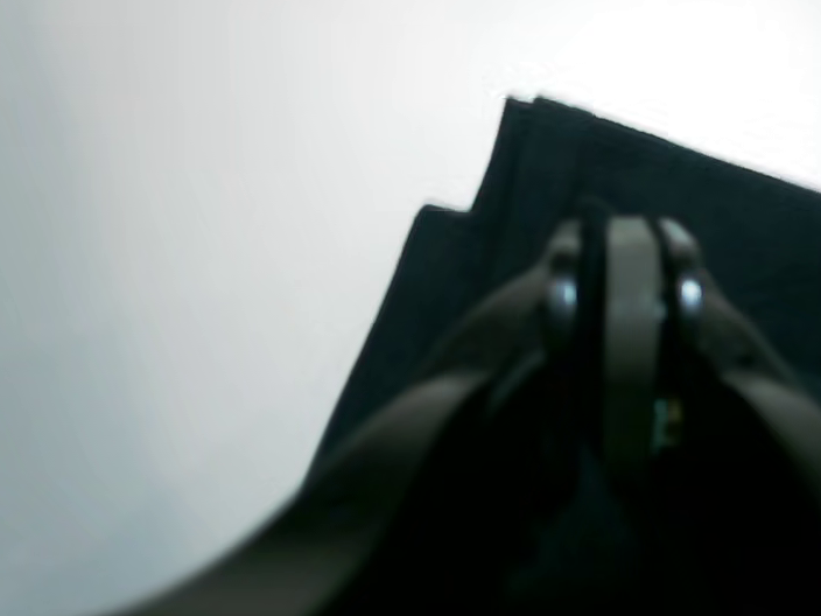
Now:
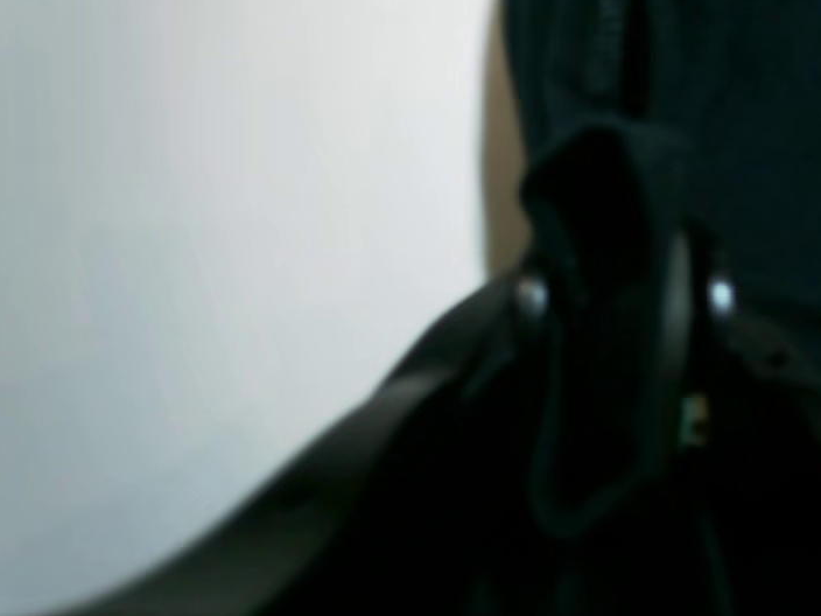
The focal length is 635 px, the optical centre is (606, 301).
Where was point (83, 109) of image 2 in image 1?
[109, 401]
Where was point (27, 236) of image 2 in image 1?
[65, 495]
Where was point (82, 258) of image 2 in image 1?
[104, 508]
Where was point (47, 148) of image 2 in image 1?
[82, 431]
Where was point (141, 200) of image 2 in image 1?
[149, 463]
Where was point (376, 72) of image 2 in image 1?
[318, 362]
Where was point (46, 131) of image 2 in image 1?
[82, 419]
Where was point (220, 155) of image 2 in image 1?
[206, 428]
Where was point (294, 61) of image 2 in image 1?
[260, 358]
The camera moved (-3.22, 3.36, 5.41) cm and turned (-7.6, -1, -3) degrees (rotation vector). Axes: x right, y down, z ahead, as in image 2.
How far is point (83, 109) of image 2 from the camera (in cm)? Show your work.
Same point in image 1: (109, 401)
Lens distortion: small
Without the rotation = (109, 401) rotated by (7.6, 1, 3) degrees = (129, 290)
Shift in y = 290 - 109 = 181 px
Pixels from centre = 290 - 301 = -11 px
Depth = (focal length · move down - pixels from centre · move ahead) / shift = (635 · 3.36 - (-11) · 5.41) / 181 = (2133.6 - (-59.51)) / 181 = 2193.11 / 181 = 12.1 cm
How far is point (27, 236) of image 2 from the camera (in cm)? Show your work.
Same point in image 1: (65, 495)
Lens distortion: too large to triangulate
Estimated depth ≈ 11.9 cm
